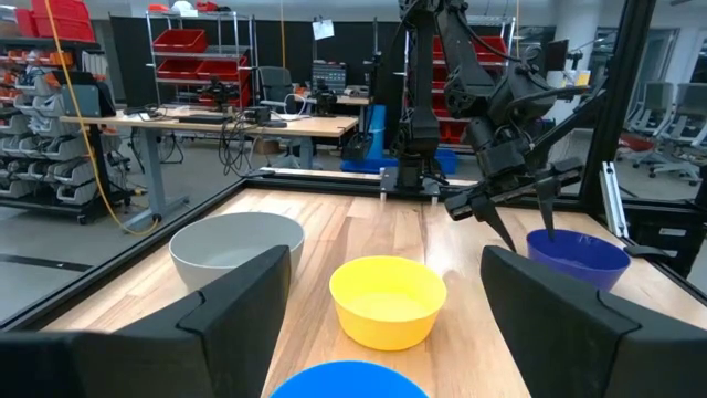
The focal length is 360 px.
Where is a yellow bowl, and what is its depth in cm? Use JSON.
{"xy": [389, 292], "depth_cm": 41.8}
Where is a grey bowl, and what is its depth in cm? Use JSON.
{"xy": [224, 239], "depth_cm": 48.4}
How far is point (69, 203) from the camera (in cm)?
256.8
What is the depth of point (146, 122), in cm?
215.7
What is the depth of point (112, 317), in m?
0.38
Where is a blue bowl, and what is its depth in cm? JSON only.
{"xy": [582, 255], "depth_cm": 48.8}
